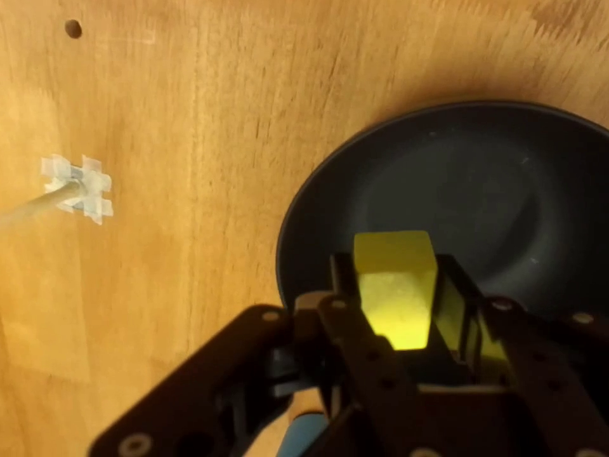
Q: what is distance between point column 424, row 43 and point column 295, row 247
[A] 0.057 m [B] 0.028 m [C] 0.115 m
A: C
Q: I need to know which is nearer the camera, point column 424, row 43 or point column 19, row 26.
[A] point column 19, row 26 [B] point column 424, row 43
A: B
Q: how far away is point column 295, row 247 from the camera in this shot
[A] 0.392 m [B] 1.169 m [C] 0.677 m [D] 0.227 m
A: D
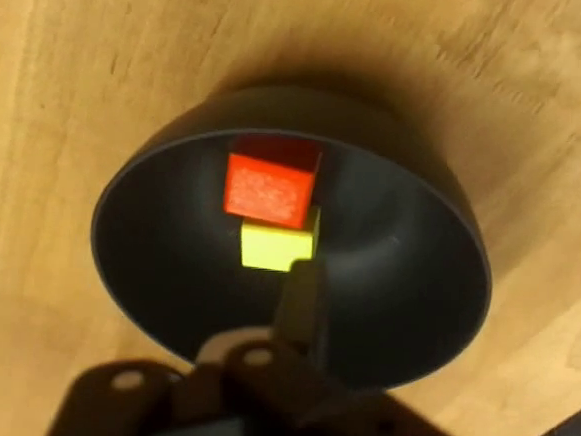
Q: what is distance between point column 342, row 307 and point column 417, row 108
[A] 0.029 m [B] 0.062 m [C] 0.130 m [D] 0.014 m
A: C
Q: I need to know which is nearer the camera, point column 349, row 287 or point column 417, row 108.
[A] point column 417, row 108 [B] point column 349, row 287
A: A
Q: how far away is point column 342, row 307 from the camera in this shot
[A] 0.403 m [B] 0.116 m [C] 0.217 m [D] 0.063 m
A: A
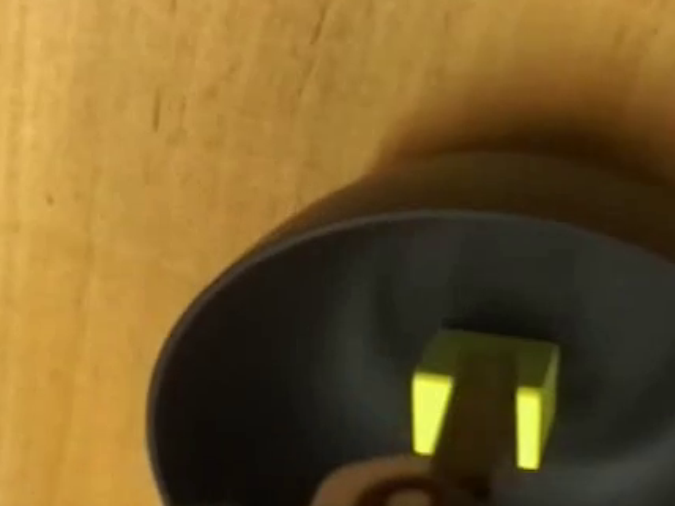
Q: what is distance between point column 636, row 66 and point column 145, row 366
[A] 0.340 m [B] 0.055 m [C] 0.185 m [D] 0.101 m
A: C
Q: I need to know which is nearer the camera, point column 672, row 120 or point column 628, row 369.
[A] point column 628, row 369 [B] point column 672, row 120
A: B
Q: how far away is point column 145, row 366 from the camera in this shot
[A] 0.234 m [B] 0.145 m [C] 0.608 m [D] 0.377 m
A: D
